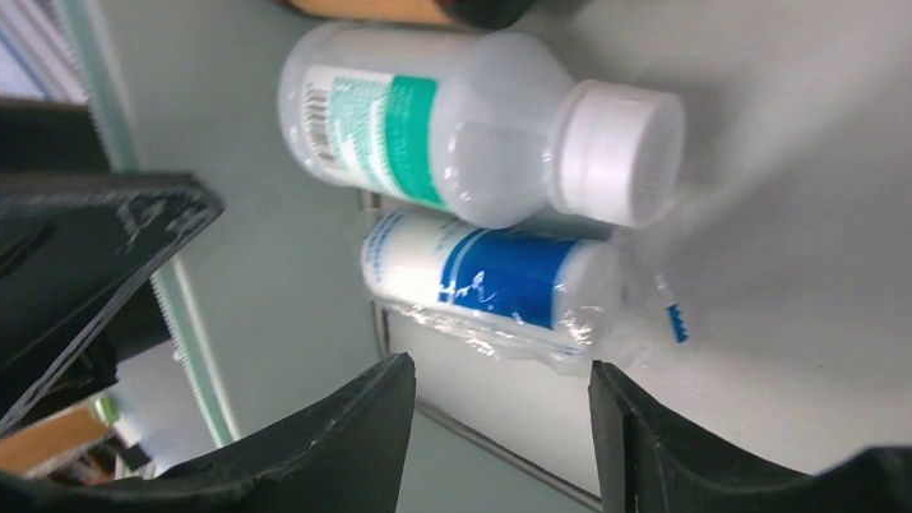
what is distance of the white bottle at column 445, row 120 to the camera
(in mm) That's 117 mm.
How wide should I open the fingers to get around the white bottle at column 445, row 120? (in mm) About 41 mm.
